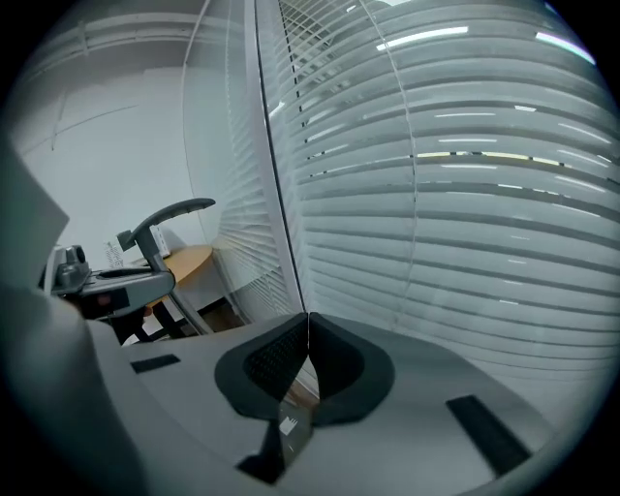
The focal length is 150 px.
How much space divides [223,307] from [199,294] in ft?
0.826

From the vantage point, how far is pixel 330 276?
0.639 feet

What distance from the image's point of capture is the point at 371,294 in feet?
0.521

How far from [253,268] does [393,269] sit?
381mm

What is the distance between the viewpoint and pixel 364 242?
5.64 inches

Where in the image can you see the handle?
(176, 211)

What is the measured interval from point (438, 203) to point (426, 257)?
45 millimetres

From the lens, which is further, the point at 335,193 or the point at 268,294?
the point at 268,294

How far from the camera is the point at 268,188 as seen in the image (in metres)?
0.205

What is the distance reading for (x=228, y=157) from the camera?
11.47 inches

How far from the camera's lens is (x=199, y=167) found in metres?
0.518

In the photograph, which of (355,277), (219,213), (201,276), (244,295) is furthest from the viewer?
(201,276)

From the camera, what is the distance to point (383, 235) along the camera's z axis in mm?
128

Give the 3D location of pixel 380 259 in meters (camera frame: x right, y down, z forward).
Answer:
(0.068, 0.014, 0.137)

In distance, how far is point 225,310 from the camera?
114.1 cm

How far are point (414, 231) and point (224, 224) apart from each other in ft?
1.767

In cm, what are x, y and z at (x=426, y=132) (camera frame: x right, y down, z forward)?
(8.3, -8.1, 7.3)

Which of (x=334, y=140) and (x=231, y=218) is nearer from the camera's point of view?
(x=334, y=140)
